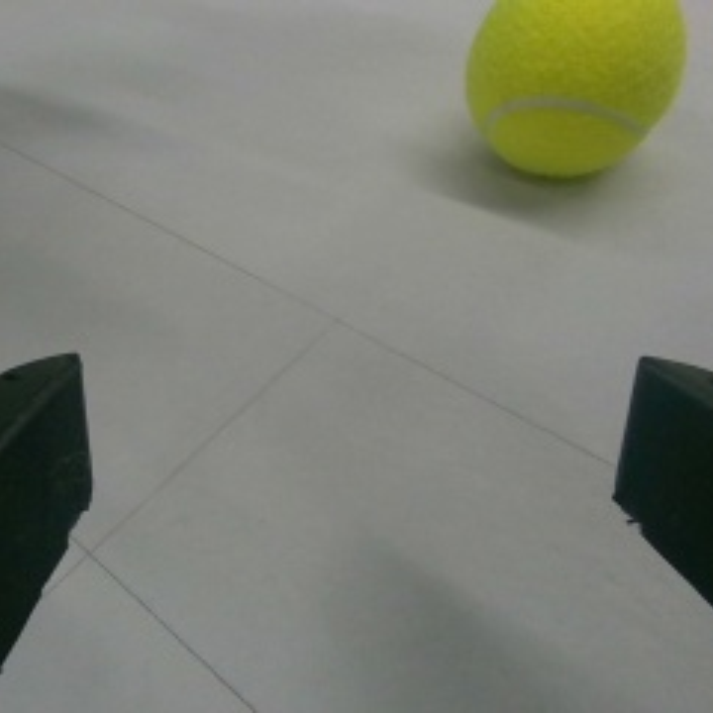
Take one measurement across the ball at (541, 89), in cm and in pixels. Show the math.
Physical span: about 6.2 cm
Edge pixels: (467, 89), (678, 89)
Span in the image = 678 - 467 = 211 px
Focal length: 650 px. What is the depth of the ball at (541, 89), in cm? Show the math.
Distance = focal length * physical span / span in the image = 650 * 6.2 / 211 = 19.1 cm
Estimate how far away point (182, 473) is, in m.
0.161
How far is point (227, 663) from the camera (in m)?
0.131
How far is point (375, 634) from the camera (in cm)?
13.3
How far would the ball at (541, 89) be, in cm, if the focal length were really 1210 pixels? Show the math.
Distance = focal length * physical span / span in the image = 1210 * 6.2 / 211 = 35.6 cm
